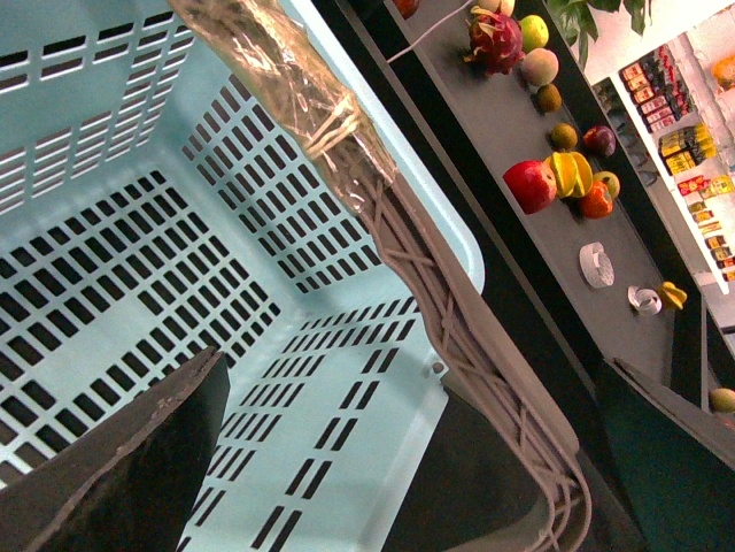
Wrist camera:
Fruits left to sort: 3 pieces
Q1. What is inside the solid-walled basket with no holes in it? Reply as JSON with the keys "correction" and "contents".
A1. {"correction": "The basket's walls are not solid; they have many slots in them.", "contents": "No items are visible inside the basket."}

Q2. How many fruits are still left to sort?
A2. There are 3 pieces of fruit left to sort.

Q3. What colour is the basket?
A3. The basket is a pale blue-green.

Q4. Camera distance of the spot seen at (x=454, y=328)? (in inches) Leave out the unit.
A4. 4.7

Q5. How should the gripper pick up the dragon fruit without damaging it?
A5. Close gently around its middle with light force, so the soft fruit isn't bruised.

